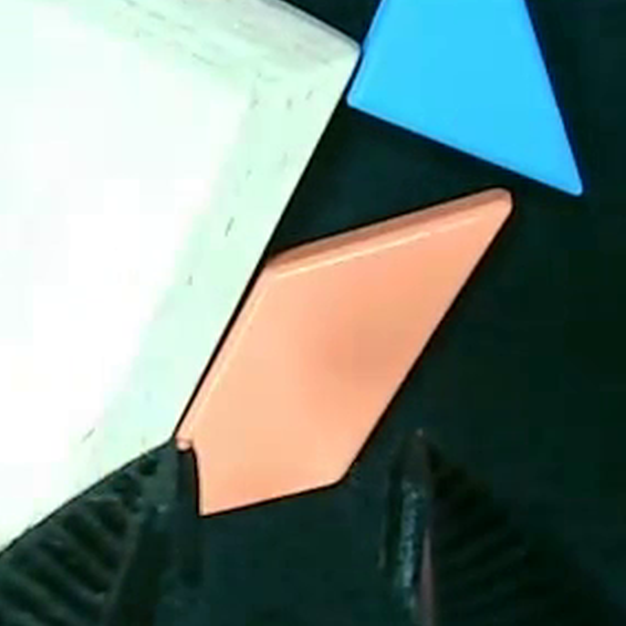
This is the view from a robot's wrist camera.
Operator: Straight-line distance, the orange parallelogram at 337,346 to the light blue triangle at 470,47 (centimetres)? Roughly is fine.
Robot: roughly 5 centimetres
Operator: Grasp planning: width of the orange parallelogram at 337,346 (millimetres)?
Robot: I'd estimate 26 millimetres.
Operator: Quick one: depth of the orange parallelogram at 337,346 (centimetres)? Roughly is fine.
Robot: 15 centimetres from the camera.
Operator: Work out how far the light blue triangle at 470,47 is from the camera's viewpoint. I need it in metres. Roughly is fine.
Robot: The light blue triangle at 470,47 sits about 0.13 metres away.
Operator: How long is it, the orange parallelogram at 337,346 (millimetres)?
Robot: Estimated 55 millimetres.
